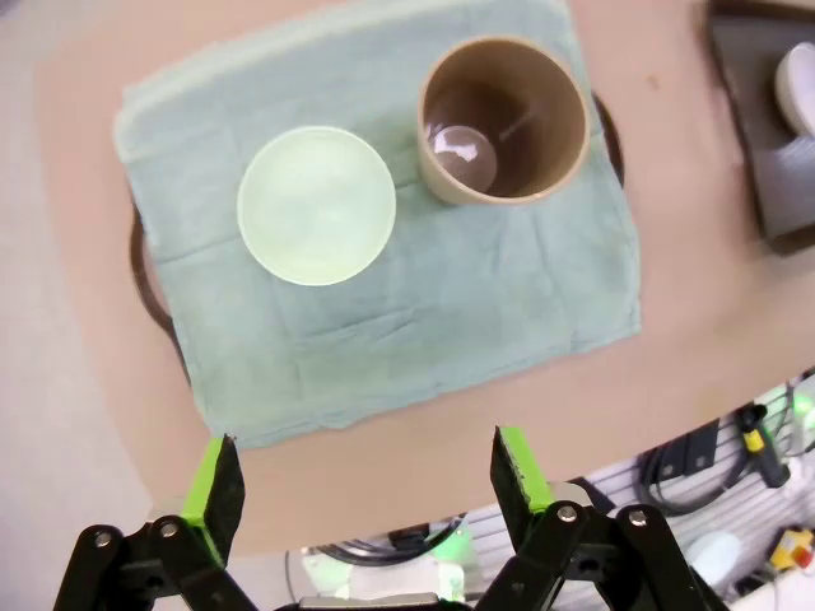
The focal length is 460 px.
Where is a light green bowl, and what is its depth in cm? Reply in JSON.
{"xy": [315, 194], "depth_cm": 34.5}
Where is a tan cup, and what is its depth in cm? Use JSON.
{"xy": [502, 108], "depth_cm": 29.3}
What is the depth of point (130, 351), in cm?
39.7
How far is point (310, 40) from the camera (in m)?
0.33
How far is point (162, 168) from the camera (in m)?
0.36
